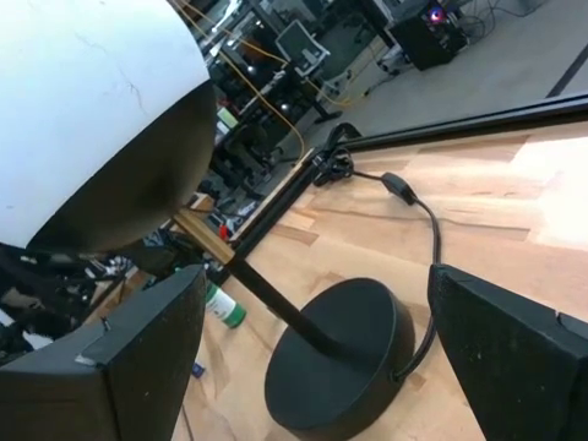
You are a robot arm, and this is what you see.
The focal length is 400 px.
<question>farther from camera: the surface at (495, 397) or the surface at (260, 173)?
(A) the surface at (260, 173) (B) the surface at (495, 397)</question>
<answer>A</answer>
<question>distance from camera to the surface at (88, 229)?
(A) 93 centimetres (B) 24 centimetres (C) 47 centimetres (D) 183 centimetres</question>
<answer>B</answer>
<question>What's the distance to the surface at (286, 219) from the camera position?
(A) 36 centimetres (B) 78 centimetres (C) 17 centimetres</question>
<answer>B</answer>
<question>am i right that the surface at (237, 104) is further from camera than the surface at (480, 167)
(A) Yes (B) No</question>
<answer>A</answer>
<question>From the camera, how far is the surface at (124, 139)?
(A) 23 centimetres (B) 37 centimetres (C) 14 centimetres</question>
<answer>A</answer>
